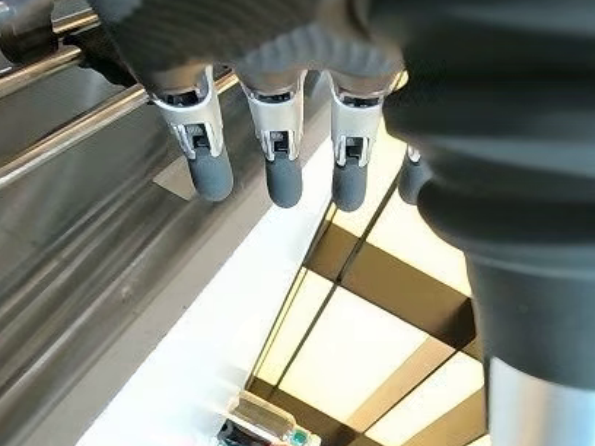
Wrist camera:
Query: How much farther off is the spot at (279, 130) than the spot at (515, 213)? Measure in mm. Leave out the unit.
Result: 95
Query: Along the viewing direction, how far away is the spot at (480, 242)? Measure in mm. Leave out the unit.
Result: 64
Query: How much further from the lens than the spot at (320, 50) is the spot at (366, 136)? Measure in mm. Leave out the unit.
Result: 74
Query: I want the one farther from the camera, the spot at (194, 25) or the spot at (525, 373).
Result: spot at (194, 25)
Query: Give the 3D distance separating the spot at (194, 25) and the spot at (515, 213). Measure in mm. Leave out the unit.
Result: 65
